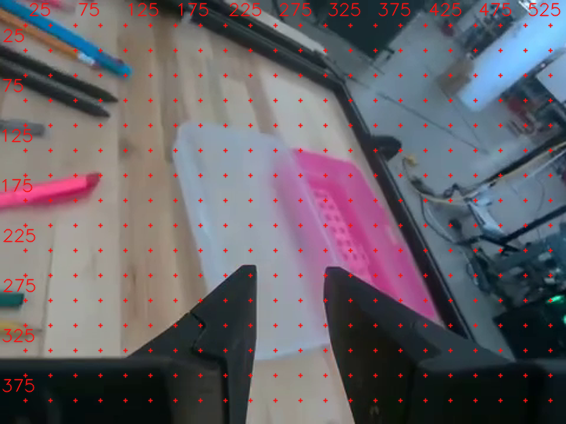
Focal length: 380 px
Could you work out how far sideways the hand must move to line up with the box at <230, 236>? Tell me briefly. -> Approximately 3.4 cm to the left.
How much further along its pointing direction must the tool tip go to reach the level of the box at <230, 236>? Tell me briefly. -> About 21.8 cm, forward only.
